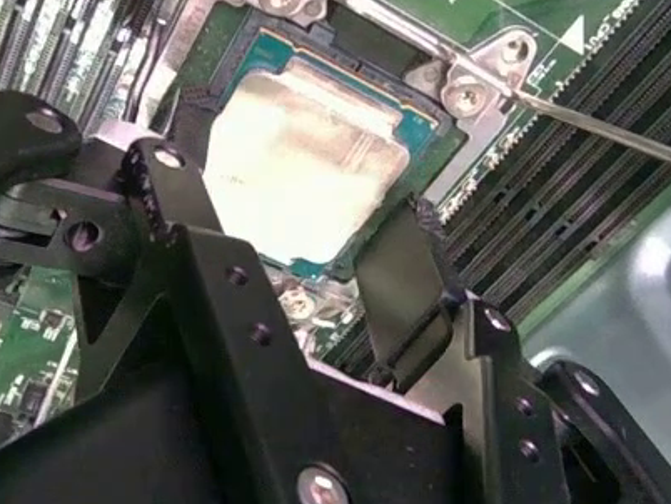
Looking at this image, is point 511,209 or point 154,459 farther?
point 511,209

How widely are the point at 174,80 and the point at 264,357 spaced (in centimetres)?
8.6

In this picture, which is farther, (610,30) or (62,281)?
(62,281)

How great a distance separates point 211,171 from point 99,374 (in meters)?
0.06

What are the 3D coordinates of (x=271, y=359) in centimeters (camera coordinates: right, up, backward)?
(-0.7, -1.2, -7.6)

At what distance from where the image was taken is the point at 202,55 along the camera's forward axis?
0.449ft

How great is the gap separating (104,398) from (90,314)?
0.119 feet

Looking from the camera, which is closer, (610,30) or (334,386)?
(334,386)

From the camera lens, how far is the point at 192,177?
0.357 feet

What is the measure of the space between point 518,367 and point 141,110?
0.307ft

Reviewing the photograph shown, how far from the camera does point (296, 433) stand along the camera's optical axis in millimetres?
68

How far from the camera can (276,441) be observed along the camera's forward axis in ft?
0.21

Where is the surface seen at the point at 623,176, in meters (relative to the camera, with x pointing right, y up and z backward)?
(0.068, 0.018, -0.166)

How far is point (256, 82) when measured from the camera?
0.446 ft

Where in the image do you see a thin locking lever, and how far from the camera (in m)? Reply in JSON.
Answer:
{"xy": [660, 151], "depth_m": 0.111}

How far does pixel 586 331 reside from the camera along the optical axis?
18.7cm

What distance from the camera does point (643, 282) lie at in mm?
179

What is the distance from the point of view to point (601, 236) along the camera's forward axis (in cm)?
17.9

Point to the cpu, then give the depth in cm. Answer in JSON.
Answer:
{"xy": [301, 151], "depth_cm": 14.7}
